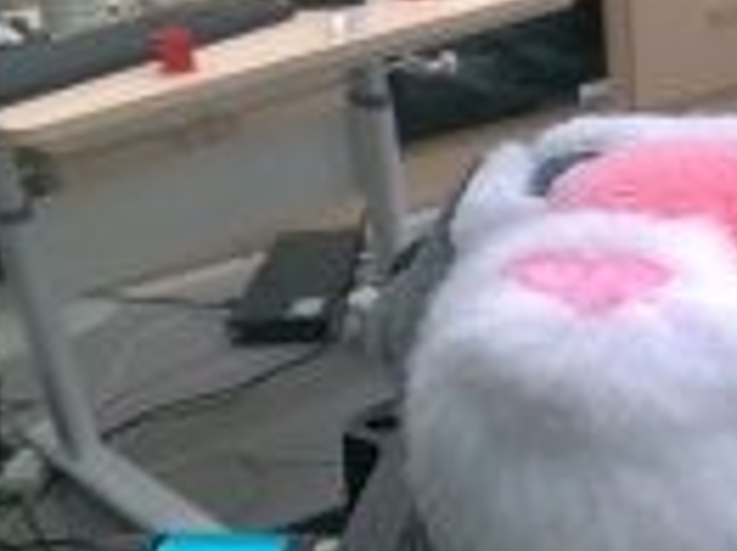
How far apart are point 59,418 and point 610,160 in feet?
5.80

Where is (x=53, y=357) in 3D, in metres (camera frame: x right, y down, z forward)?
(-0.422, 0.117, 1.762)

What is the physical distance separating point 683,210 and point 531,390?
0.082ft

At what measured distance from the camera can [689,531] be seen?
0.07 m

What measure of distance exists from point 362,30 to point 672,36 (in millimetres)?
1616

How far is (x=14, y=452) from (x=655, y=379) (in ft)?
6.51

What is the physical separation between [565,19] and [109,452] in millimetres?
1580

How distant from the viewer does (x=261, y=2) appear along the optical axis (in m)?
1.59

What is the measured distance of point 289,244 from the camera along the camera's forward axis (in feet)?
8.48

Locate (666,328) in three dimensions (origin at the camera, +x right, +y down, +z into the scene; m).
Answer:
(0.018, 0.003, 0.074)

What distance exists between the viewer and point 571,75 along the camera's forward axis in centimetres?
291.5

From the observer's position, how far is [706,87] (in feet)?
9.77

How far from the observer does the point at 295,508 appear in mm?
1746

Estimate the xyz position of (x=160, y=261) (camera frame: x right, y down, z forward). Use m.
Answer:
(-0.295, -0.015, 1.881)

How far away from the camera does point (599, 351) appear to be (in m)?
0.07

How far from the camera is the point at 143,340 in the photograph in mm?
2353

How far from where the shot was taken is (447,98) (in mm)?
2795
